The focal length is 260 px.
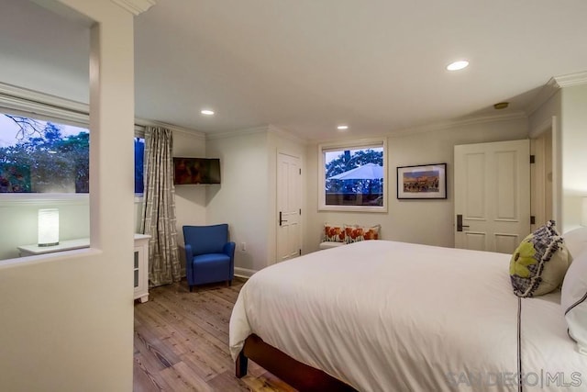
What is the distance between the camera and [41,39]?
1.77m

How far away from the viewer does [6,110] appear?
2.61 metres

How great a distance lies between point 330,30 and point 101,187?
1.60m

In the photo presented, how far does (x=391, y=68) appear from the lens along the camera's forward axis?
2158mm

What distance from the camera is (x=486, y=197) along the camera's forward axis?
3.36m

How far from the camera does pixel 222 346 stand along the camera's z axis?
2191mm

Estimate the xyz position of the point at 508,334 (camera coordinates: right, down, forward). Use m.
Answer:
(0.83, 0.53, 1.00)

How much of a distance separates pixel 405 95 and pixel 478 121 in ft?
5.12

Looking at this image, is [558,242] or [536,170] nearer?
[558,242]

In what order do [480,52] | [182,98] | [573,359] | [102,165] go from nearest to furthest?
[573,359]
[102,165]
[480,52]
[182,98]

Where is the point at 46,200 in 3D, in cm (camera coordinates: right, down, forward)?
(-268, 5, 283)

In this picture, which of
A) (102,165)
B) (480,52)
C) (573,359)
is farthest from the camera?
(480,52)

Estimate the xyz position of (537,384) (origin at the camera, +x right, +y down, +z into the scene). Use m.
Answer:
(0.81, 0.62, 0.86)

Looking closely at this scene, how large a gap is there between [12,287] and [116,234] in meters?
0.40

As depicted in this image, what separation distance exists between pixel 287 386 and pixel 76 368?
1.20 meters

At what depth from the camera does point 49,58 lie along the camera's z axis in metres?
2.02

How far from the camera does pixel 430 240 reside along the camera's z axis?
3932mm

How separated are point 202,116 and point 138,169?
1.25 m

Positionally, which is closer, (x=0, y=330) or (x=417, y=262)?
(x=0, y=330)

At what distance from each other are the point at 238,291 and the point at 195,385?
1730 millimetres

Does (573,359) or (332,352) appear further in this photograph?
(332,352)

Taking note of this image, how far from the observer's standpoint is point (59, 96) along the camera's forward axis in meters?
2.83

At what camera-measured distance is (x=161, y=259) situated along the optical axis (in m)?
3.73
